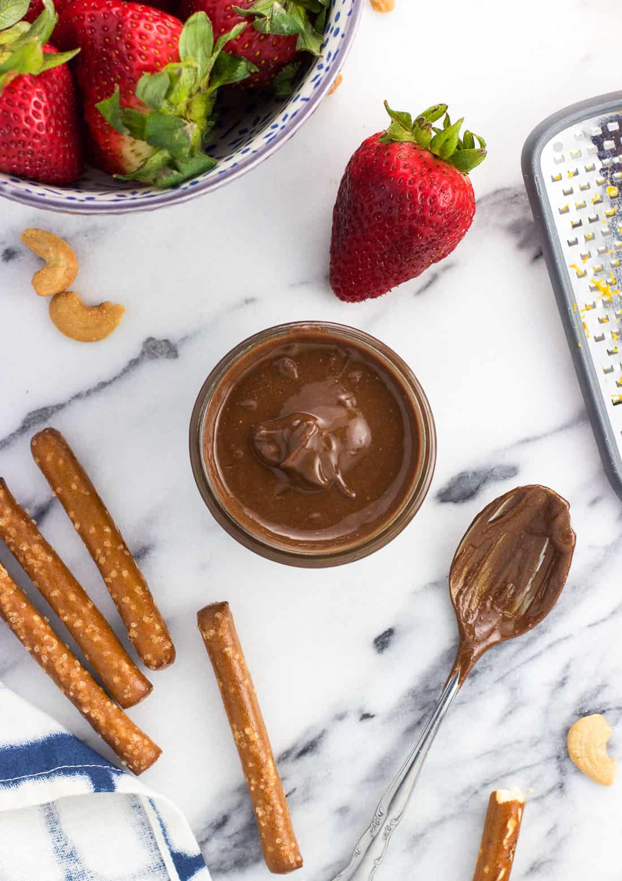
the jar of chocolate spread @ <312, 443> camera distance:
353 mm
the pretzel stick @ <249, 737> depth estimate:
386 mm
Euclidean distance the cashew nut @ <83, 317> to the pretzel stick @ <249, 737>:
135 mm
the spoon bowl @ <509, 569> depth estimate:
392 mm
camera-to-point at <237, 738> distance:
387 mm
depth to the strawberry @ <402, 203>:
347 mm
